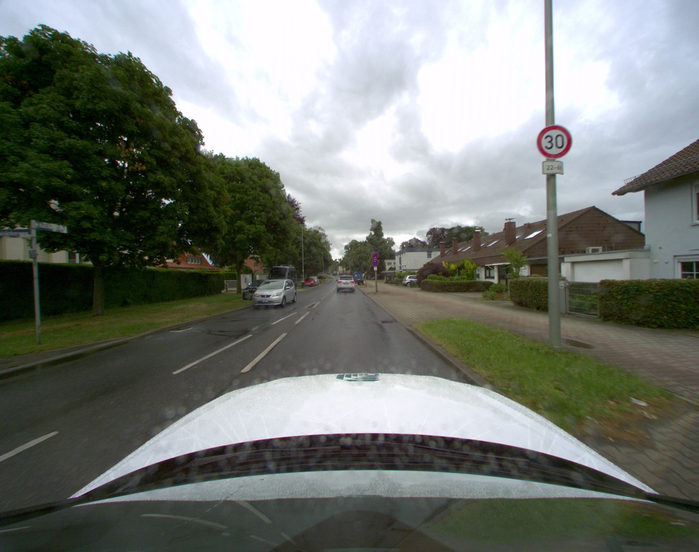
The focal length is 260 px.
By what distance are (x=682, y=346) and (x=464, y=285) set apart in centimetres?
1728

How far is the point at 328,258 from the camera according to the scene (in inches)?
3023

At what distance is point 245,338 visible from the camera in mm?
6770

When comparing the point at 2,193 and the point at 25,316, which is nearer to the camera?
the point at 2,193

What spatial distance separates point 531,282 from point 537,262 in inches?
412

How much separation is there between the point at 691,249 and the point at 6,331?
24004mm

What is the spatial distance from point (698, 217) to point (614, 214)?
1166 cm

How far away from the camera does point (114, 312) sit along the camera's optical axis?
12511 mm

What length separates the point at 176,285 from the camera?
20.1m

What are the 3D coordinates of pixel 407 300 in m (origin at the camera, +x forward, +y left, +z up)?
(14.56, -2.98, -1.44)

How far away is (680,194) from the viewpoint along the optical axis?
10.2 meters

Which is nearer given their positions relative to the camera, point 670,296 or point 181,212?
point 670,296

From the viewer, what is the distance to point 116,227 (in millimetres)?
9752

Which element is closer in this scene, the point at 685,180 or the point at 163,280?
the point at 685,180

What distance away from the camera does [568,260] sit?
14.4m

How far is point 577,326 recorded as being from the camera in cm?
638

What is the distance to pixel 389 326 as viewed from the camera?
25.6 ft

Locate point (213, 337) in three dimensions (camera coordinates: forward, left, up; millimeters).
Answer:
(7072, 3817, -1673)

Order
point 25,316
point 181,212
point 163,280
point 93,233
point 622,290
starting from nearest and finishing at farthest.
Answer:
point 622,290 < point 93,233 < point 181,212 < point 25,316 < point 163,280

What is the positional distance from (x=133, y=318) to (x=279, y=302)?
234 inches

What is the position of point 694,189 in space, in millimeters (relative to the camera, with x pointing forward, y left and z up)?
(9841, -12802, 3142)

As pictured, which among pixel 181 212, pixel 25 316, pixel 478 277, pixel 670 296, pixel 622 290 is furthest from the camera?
pixel 478 277

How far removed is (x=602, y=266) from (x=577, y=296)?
343 centimetres
